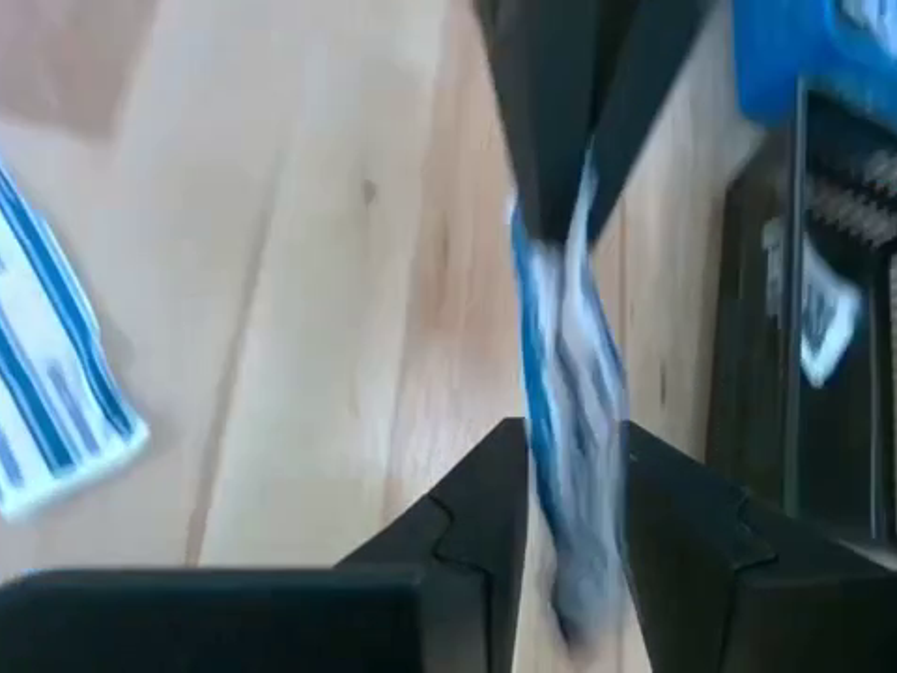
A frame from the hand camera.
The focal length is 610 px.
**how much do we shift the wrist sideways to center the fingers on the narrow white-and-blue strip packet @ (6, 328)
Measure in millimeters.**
Roughly 133 mm to the left.

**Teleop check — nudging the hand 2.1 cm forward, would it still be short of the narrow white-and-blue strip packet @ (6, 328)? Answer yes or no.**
yes

